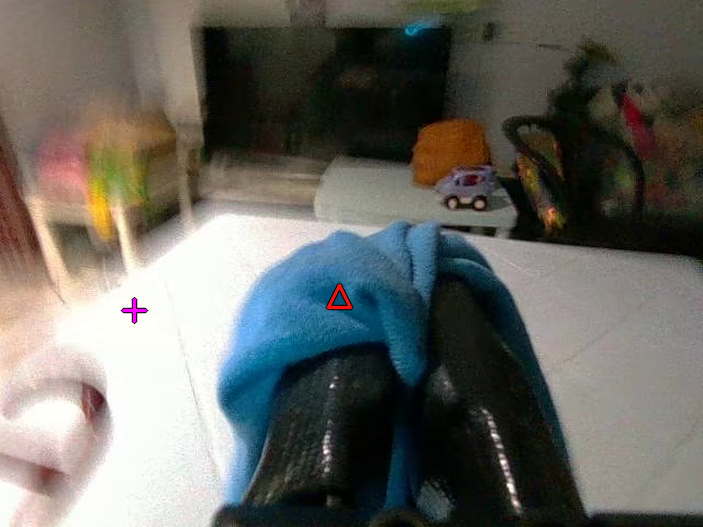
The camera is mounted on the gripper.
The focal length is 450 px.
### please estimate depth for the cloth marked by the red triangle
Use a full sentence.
The range from the camera to the cloth marked by the red triangle is 7.0 cm.

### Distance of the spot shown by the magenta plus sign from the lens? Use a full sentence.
The depth at the spot shown by the magenta plus sign is 48.1 cm.

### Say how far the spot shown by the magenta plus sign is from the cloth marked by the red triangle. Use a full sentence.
The distance of the spot shown by the magenta plus sign from the cloth marked by the red triangle is about 47.5 cm.

